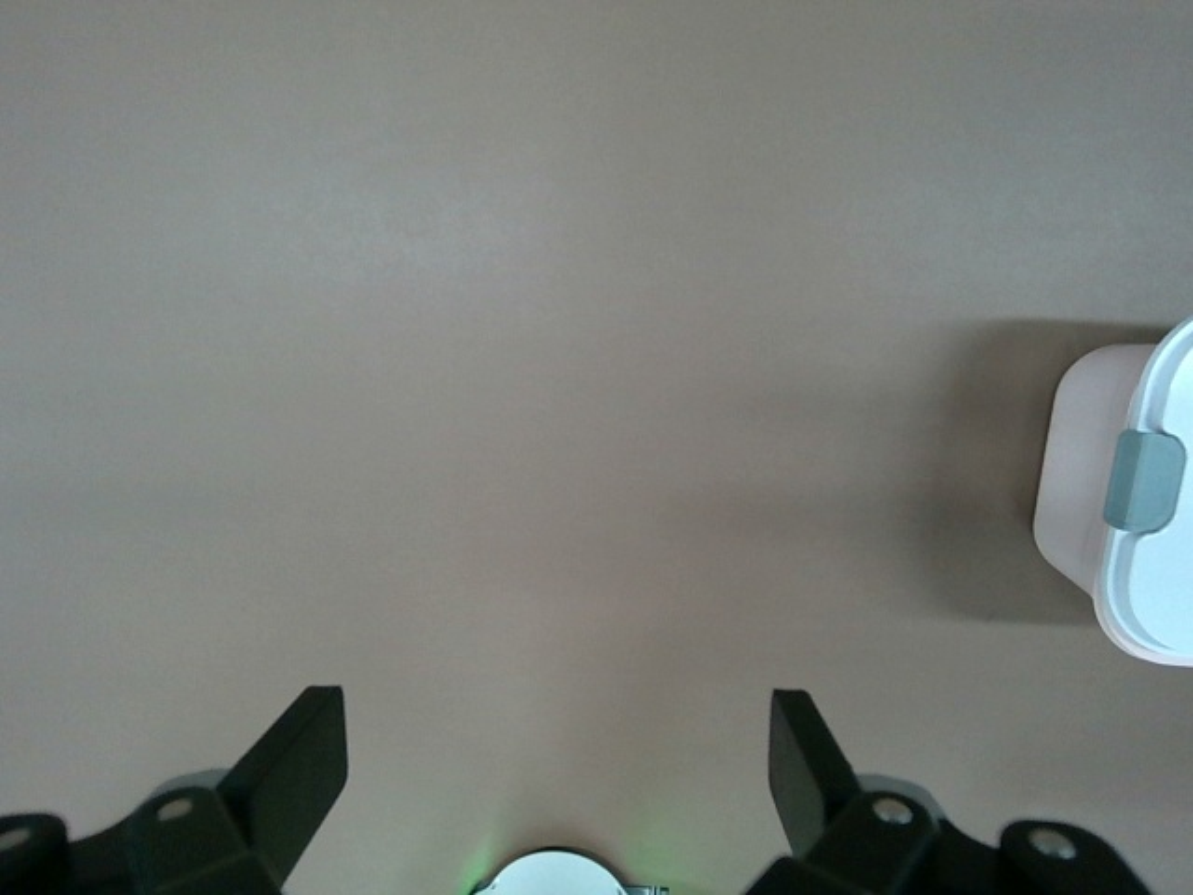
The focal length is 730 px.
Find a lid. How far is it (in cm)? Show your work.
Pixel: (1145, 586)
Opposite edges: (1143, 371), (1143, 657)
Size in the image = 657 - 371 = 286 px
True size ≈ 19.7 cm
Distance from the camera = focal length × true size / size in the image = 730 × 19.7 / 286 = 50.3 cm
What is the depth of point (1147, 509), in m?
0.458
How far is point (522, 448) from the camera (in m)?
0.625
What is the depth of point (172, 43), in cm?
56.7
